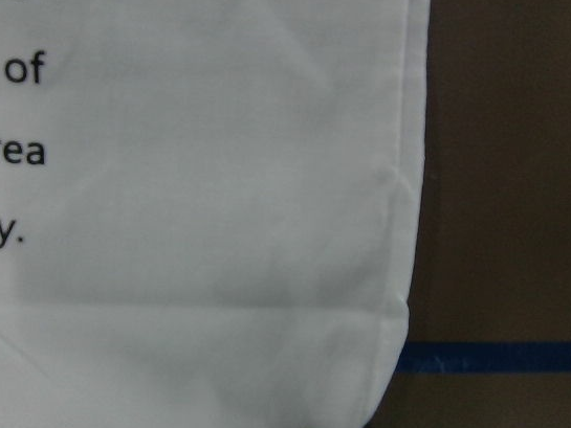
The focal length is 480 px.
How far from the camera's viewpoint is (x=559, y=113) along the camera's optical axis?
13.7 cm

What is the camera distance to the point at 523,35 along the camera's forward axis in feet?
0.438

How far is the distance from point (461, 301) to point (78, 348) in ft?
0.381

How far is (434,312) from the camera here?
5.77 inches

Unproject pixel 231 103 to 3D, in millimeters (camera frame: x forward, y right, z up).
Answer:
(135, -15, 31)

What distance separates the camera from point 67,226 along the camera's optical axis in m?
0.141

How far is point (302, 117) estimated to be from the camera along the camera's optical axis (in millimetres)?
135

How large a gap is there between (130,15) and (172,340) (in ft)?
0.308

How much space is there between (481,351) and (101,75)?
13.8 centimetres

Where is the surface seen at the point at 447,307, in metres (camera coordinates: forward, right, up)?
(0.146, 0.049, -0.028)

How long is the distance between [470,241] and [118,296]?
0.106 meters

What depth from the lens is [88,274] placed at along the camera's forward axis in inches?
5.65

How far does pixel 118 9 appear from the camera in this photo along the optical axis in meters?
0.131

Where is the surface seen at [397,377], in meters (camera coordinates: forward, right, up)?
(0.150, 0.035, -0.050)

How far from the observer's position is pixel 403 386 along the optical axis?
0.151 meters

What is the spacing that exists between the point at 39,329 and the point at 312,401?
0.279ft

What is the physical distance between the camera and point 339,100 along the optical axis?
0.441 feet

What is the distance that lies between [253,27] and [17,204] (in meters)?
0.084
